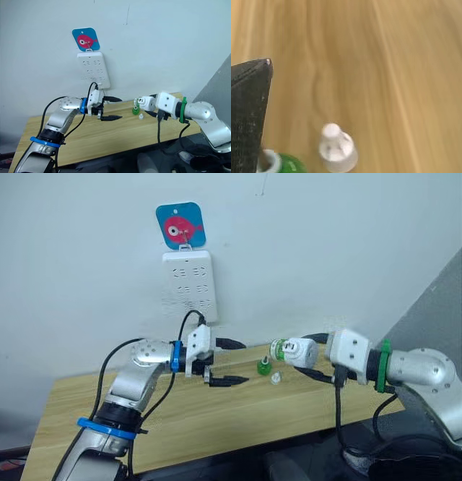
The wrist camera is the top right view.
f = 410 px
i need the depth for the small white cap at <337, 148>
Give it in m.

0.298 m

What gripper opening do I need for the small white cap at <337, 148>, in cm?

2.7 cm

